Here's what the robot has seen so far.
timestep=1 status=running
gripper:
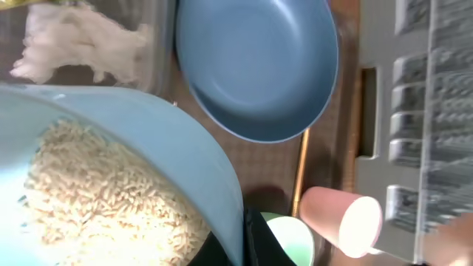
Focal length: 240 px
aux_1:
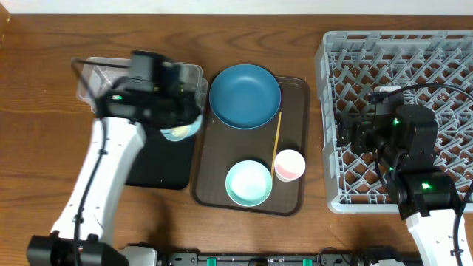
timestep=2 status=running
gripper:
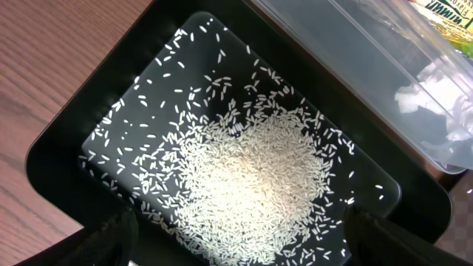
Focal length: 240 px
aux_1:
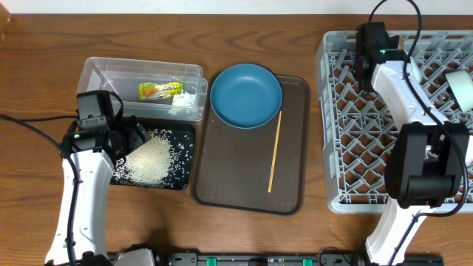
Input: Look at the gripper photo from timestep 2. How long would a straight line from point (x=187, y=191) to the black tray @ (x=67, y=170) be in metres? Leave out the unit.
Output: 0.099
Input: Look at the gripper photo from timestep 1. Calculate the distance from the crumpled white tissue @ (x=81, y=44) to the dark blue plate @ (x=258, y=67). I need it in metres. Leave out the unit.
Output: 0.187
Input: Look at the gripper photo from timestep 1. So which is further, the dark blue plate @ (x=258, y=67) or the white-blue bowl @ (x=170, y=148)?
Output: dark blue plate
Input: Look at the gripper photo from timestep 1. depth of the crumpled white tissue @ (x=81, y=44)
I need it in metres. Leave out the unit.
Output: 0.189
